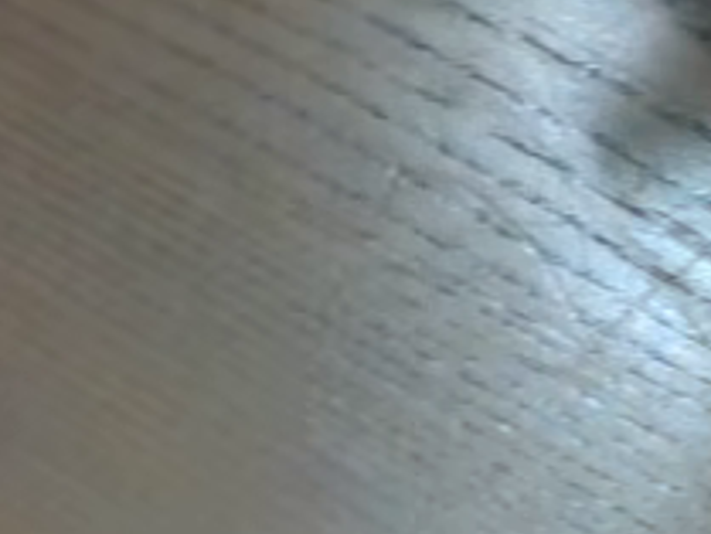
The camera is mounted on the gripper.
What's nearer the camera in this picture, the point at column 134, row 161 or the point at column 338, row 103?
point at column 338, row 103
At what distance from the camera does the point at column 209, row 447 appear (cm)? Leave out the unit.
18.3
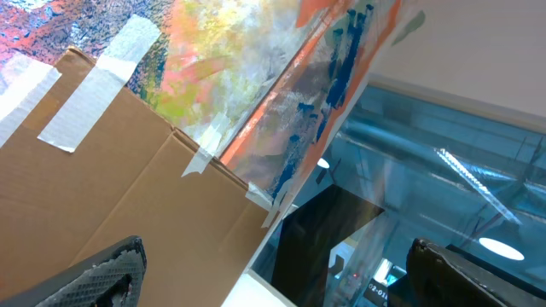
What's nearer the camera in this picture, the point at column 25, row 116 or the point at column 489, row 141?
point at column 25, row 116
At what distance from the camera does the point at column 278, row 131 appear (cm)? Leave out the unit.
81.2
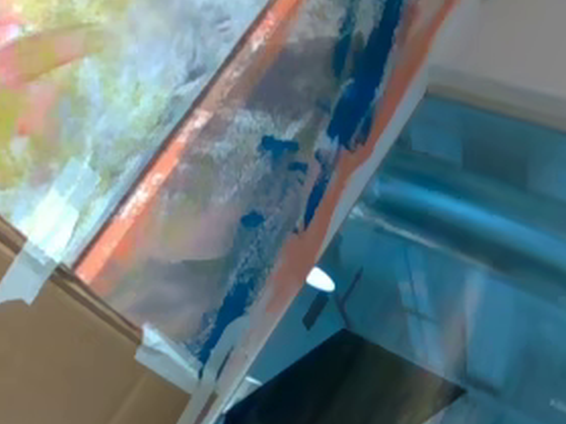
What's nearer the camera in this picture, the point at column 453, row 339 or the point at column 98, row 351?
point at column 98, row 351
At what distance from the camera does the point at column 362, row 240 appear (cm)? Leave out the unit.
114.5
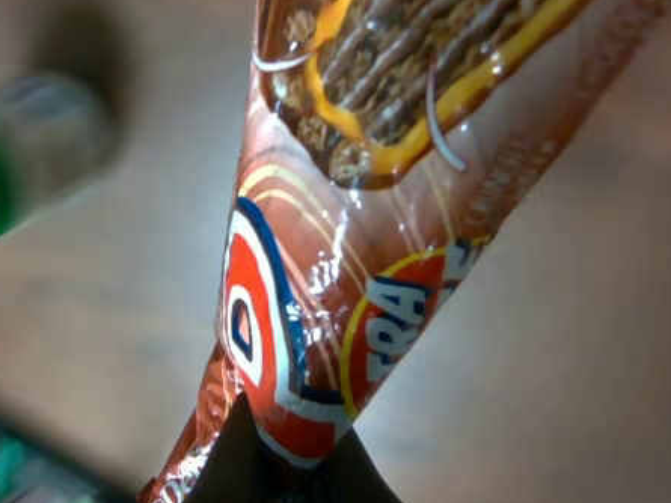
What's nearer the camera in this picture, the point at column 585, row 434 or the point at column 35, row 283?
point at column 585, row 434
At what distance from the camera does the point at column 52, row 79 appear (cm)? Leave out the unit.
23.4
